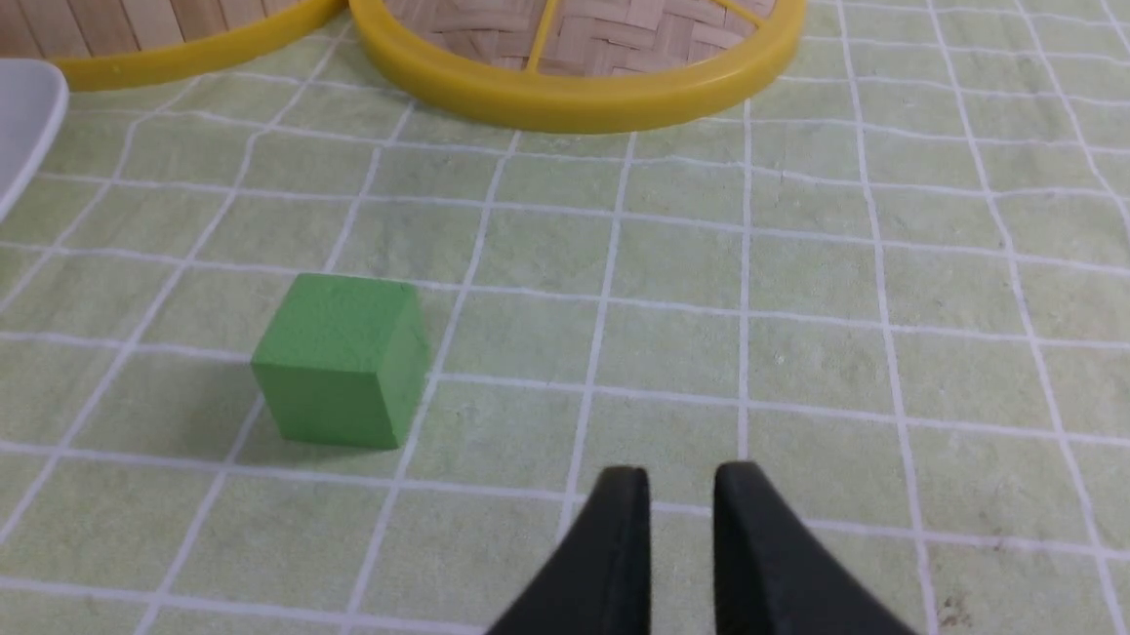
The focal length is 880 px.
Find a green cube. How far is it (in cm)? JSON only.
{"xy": [342, 357], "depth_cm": 23.4}
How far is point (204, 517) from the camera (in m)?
0.238
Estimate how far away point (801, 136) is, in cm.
37.7
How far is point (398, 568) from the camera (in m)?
0.230
